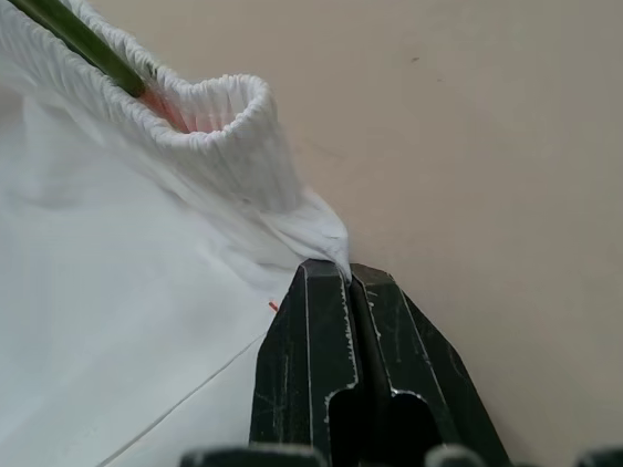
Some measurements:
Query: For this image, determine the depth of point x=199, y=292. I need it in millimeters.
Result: 110 millimeters
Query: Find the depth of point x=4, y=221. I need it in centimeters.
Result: 13.1 centimeters
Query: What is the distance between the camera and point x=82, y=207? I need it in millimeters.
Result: 129 millimeters
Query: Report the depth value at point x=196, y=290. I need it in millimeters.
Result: 110 millimeters
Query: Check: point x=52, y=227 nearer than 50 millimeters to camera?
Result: no
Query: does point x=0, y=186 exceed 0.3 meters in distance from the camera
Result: no
